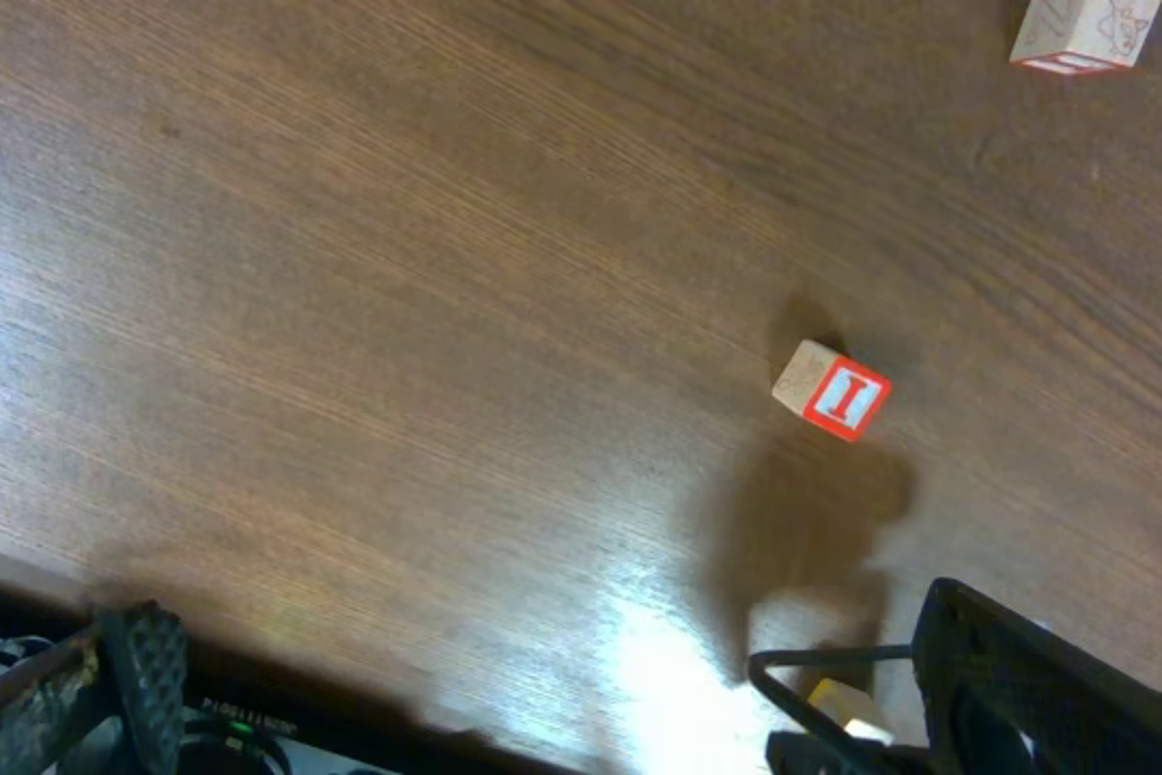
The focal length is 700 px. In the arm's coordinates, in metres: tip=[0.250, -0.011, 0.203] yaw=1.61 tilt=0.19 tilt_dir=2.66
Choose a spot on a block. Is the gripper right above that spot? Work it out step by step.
Block: pixel (831, 388)
Going straight down, the gripper lands at: (478, 323)
Error right in the image ≈ 0.147 m
Error up in the image ≈ -0.023 m
Image right, in the arm's axes = (cos(yaw), sin(yaw)) = (cos(1.61), sin(1.61)) = (-0.039, 0.999)
Image up, in the arm's axes = (-sin(yaw), cos(yaw)) = (-0.999, -0.039)
Move = error right · image right + error up · image up = 0.147 · (-0.039, 0.999) + (-0.023) · (-0.999, -0.039) = (0.017, 0.148) m
New position = tip + move = (0.250, -0.011) + (0.017, 0.148) = (0.267, 0.137) m
Distance to move = √(0.017² + 0.148²) = 0.149 m
Lined up (within 0.02 m)? 0.149 ≥ 0.02, so no
